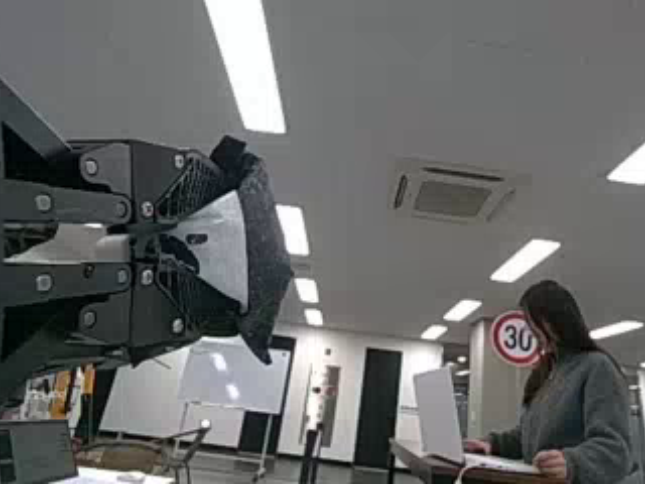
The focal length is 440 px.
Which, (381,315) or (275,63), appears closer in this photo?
(275,63)

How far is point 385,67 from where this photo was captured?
2.367 meters

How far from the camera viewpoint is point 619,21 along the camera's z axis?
1.834m

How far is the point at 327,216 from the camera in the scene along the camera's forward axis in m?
4.111

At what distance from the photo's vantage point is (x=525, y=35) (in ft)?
6.588

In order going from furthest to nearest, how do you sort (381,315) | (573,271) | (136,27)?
(381,315) > (573,271) > (136,27)

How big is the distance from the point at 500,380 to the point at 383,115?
421.0 cm

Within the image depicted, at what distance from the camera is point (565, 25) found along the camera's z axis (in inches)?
75.28

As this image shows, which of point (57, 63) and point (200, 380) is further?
point (200, 380)

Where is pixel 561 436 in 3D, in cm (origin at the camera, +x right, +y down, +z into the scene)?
(77.1, 63.1, 133.5)

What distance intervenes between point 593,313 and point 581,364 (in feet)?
15.392

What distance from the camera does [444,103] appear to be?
2537 mm

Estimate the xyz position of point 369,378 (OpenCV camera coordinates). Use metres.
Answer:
(0.829, 2.358, 7.535)

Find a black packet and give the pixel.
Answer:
[267, 251]

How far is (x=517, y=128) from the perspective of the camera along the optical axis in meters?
2.595

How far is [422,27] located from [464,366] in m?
6.722

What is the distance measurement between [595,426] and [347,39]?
2.020 m

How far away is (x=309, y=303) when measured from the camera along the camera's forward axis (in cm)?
691.4
